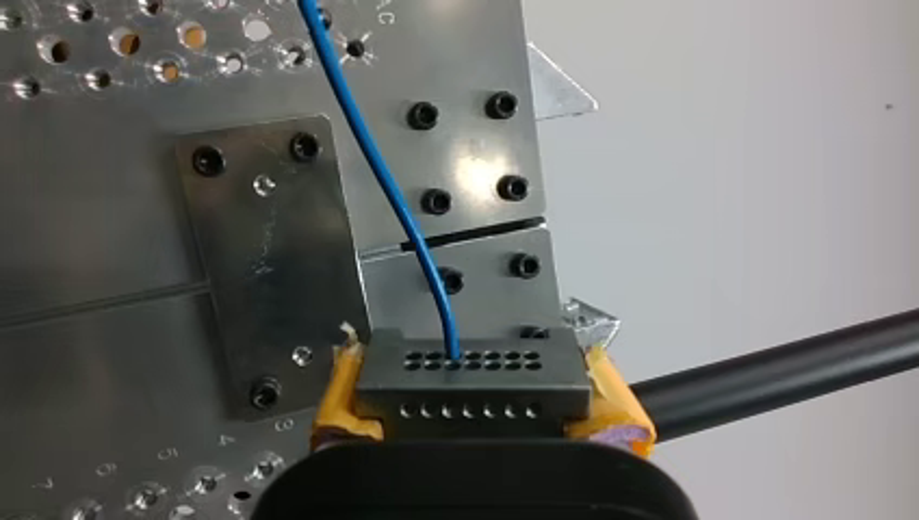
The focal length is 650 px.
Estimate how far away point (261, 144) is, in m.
0.21
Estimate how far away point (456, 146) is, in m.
0.24
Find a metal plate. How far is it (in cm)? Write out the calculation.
Location: (269, 217)
Edges: (250, 125), (306, 406)
Apparent span = sqrt((306 - 250)^2 + (406 - 125)^2) = 287 px
Actual span ≈ 9.8 cm
Distance from the camera = focal length * actual span / apparent span = 650 * 9.8 / 287 = 22.2 cm
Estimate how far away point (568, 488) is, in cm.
7.8
